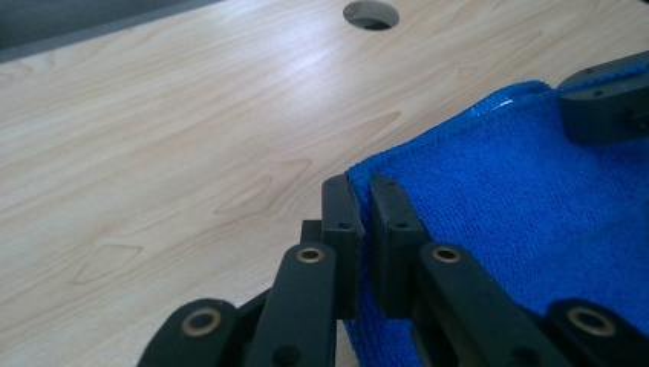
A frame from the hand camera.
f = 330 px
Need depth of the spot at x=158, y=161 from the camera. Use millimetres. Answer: ~191 millimetres
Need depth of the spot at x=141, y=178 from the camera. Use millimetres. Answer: ~184 millimetres
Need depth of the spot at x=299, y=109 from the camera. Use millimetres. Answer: ~219 millimetres
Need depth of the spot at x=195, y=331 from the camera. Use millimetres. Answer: ~53 millimetres
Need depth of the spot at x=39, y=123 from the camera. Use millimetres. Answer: ~202 millimetres
